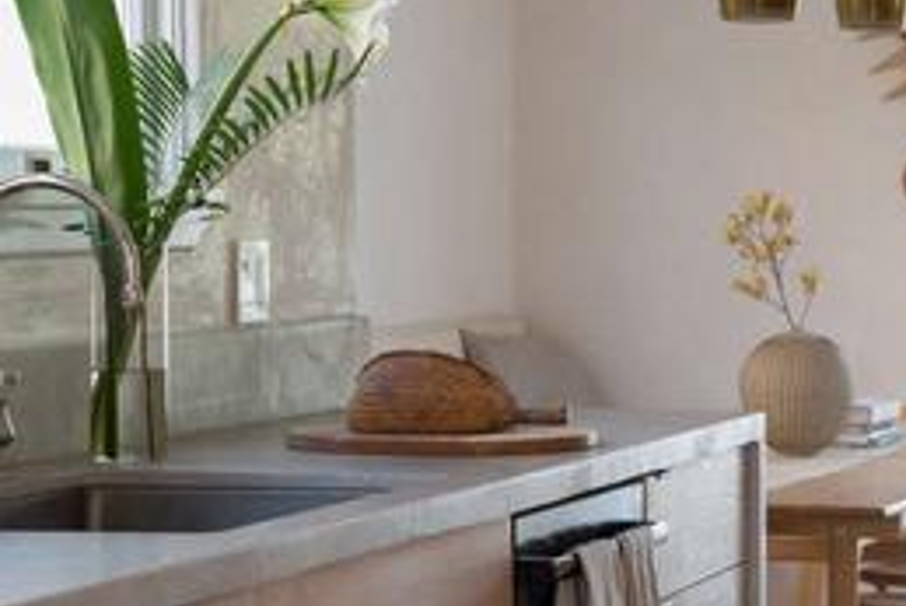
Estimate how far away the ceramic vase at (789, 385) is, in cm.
613.7
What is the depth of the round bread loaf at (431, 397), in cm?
381.2
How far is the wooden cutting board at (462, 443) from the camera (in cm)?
370.9
